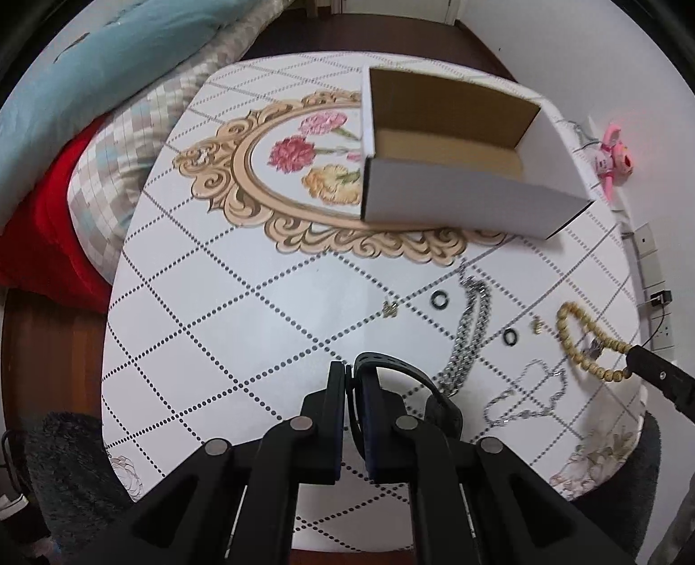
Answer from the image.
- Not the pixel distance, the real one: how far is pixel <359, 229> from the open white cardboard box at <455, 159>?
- 122 millimeters
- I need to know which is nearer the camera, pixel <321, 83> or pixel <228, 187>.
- Pixel <228, 187>
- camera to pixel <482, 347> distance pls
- 175 millimeters
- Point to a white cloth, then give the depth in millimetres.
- <241, 280>, 189 millimeters
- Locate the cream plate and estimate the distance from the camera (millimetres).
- No cream plate in view, so I can't say.
